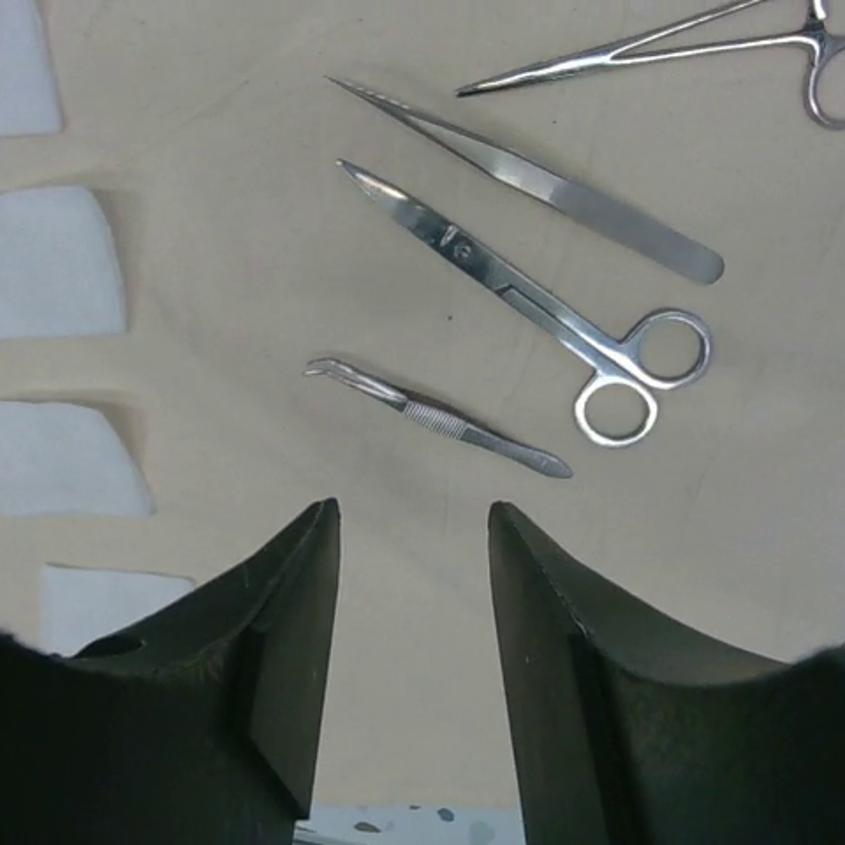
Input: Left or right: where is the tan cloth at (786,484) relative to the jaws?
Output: Hmm, right.
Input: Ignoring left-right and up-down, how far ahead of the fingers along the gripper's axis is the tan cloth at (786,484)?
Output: About 62 mm, forward only.
